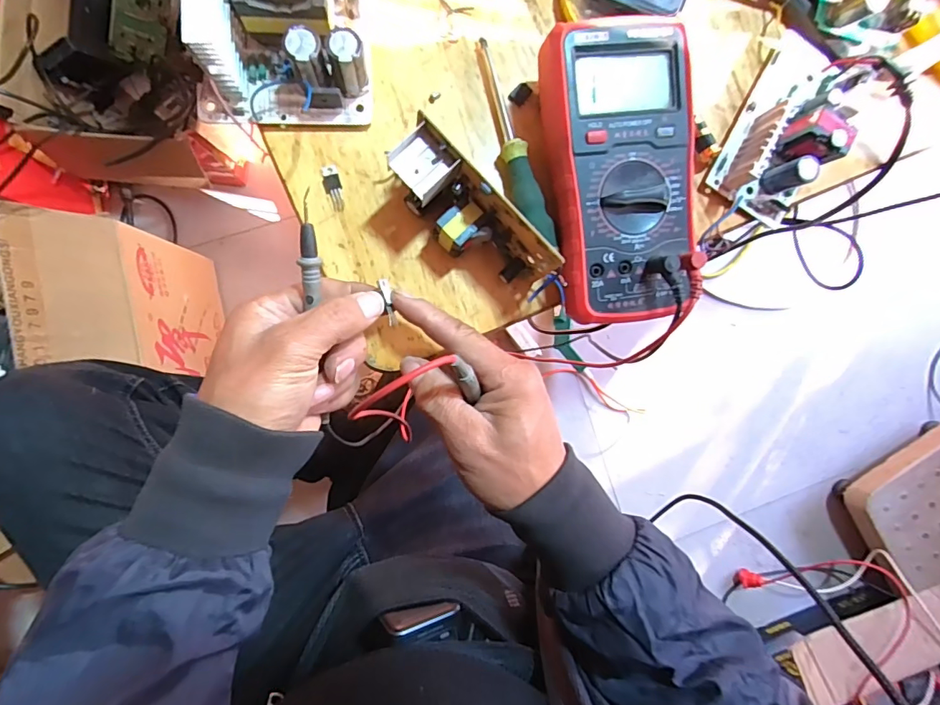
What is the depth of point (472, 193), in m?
0.282
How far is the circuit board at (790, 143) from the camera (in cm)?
33.6
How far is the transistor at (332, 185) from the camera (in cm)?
32.4
